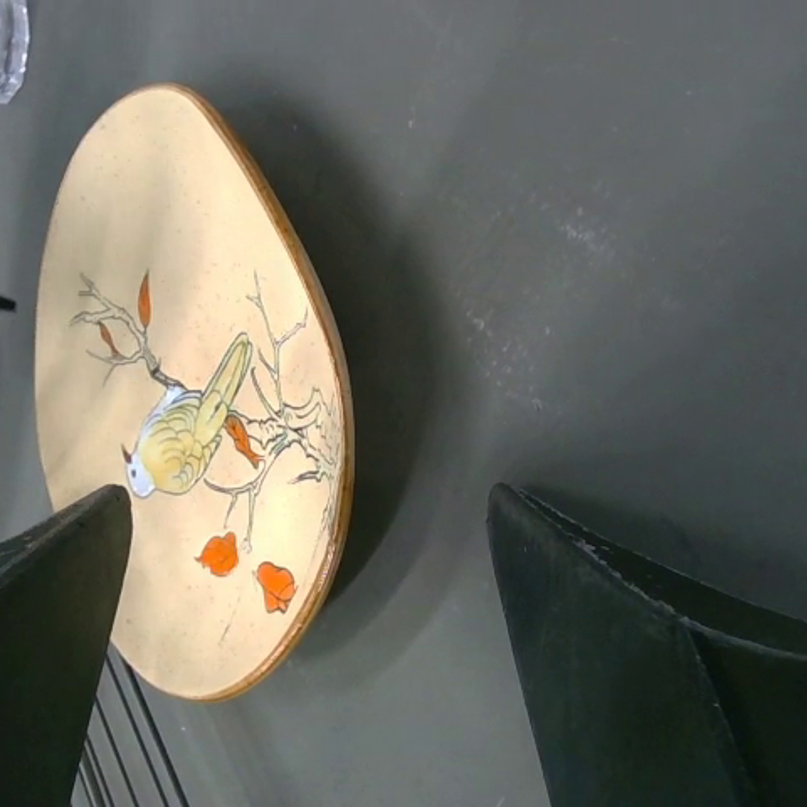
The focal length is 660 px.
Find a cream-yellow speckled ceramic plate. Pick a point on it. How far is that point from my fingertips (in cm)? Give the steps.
Where the fingertips would meet: at (311, 498), depth ~ 14.9 cm
Cream-yellow speckled ceramic plate: at (195, 390), depth ~ 22.9 cm
Forward = object depth - fingertip depth = 22.9 - 14.9 = 8.0 cm
Right of the fingertips ~ -4.2 cm
Down from the fingertips ~ -2.7 cm
Distance = sqrt(forward**2 + right**2 + down**2) = sqrt(8.0**2 + (-4.2)**2 + (-2.7)**2) = 9.4 cm
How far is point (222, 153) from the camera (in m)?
0.181
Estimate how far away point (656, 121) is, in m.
0.119
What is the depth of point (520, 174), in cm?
14.0
